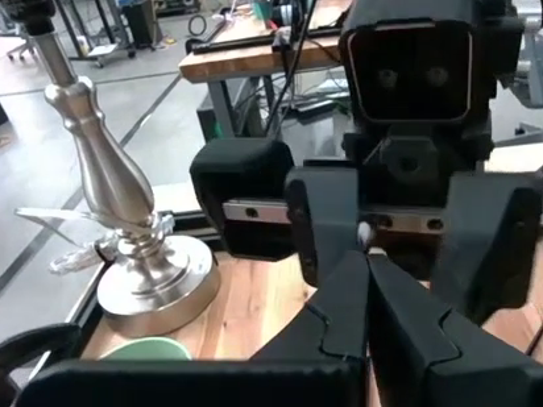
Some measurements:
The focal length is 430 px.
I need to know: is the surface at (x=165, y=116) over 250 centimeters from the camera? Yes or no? Yes
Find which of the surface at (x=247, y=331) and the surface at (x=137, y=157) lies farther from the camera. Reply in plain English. Comparing the surface at (x=247, y=331) with the surface at (x=137, y=157), the object at greater depth is the surface at (x=137, y=157).
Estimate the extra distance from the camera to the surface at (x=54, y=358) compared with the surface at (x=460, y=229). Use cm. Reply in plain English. Relative to the surface at (x=460, y=229), the surface at (x=54, y=358) is further back by 31.6 centimeters.
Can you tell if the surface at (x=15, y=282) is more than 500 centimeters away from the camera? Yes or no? No
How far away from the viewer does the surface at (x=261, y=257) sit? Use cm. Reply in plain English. The estimated depth of the surface at (x=261, y=257) from the camera is 20.9 centimeters.
